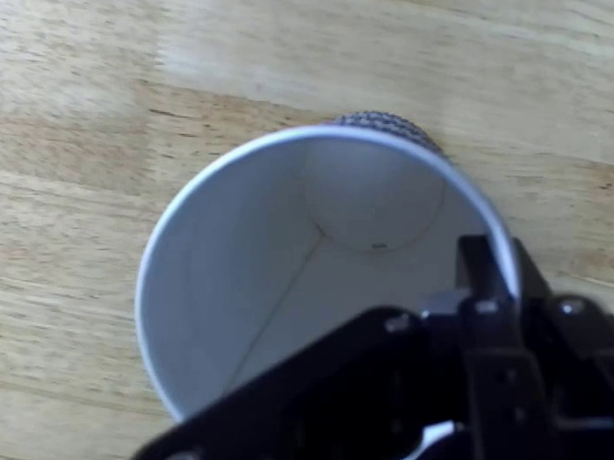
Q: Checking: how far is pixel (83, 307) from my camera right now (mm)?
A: 320mm or so.
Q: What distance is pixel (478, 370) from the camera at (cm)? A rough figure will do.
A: Roughly 10cm from the viewpoint.
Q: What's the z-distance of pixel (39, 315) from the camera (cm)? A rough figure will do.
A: It's 33cm away.
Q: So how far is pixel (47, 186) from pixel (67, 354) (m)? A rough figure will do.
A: Roughly 0.08m.
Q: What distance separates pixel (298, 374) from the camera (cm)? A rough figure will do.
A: The camera is 11cm from pixel (298, 374).
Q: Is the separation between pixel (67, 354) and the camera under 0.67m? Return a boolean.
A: True
